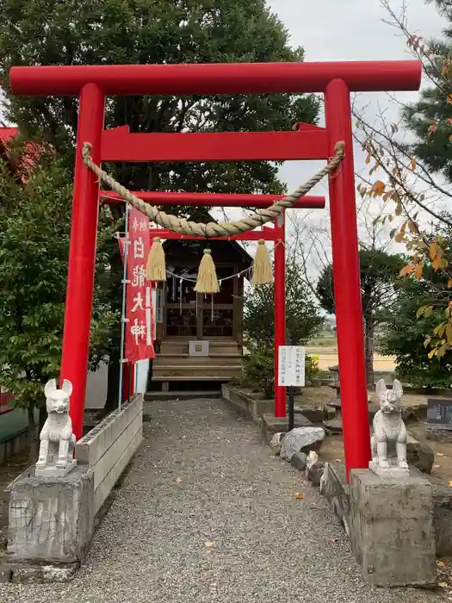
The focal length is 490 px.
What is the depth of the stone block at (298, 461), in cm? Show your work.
Edges: (299, 452), (299, 470)
Physical size: about 24.3 cm
Size in the image = 470 - 452 = 18 px
Distance = focal length * physical size / size in the image = 490 * 24.3 / 18 = 661.5 cm
